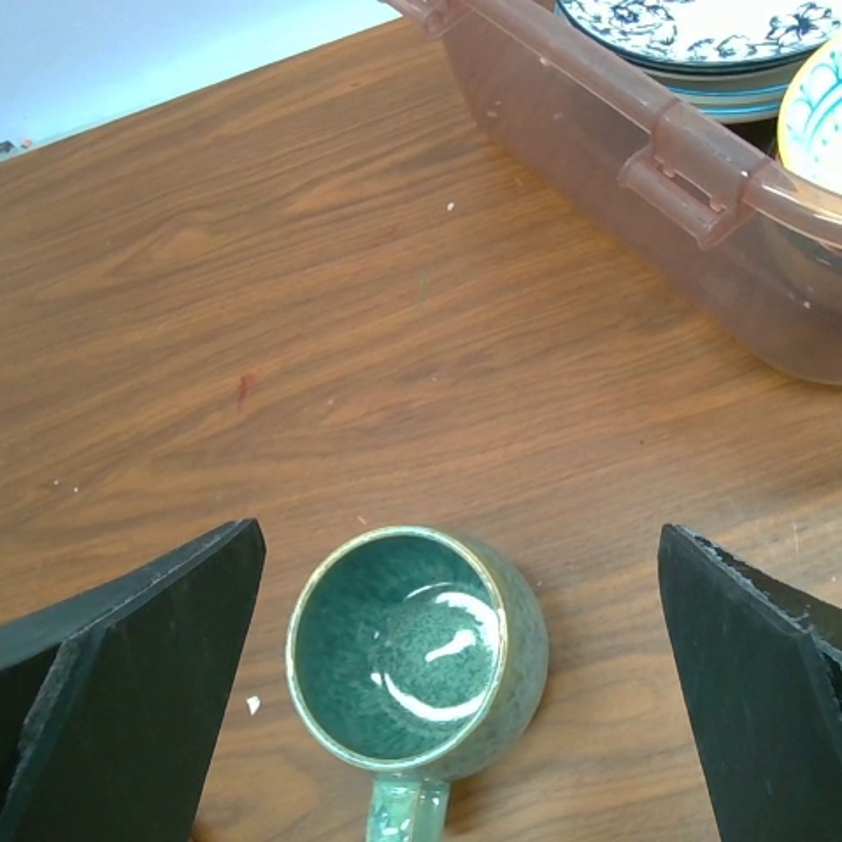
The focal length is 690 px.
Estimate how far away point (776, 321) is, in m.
0.315
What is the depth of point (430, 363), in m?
0.410
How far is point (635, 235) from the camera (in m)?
0.374
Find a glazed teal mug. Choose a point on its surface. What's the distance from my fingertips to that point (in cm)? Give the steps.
Where the fingertips would meet: pixel (457, 539), depth: about 14.8 cm
Glazed teal mug: pixel (416, 648), depth: about 33.6 cm
Forward = object depth - fingertip depth = 33.6 - 14.8 = 18.8 cm
Right of the fingertips: about -3.1 cm
Down from the fingertips: about 8.5 cm
Straight-line distance = sqrt(forward^2 + right^2 + down^2) = sqrt(18.8^2 + (-3.1)^2 + 8.5^2) = 20.9 cm
